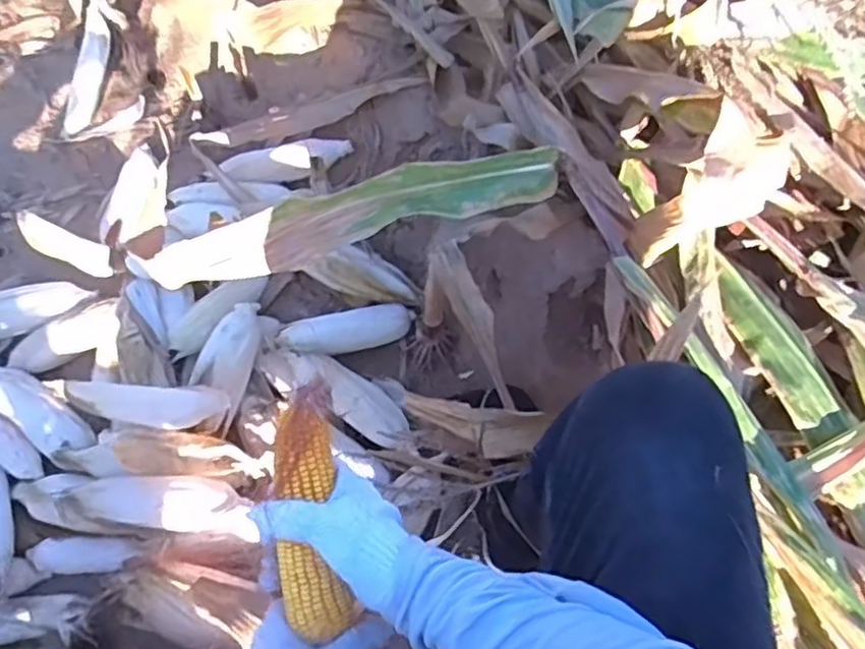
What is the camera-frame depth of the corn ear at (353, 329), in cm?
97.7
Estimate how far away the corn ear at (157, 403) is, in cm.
82.4
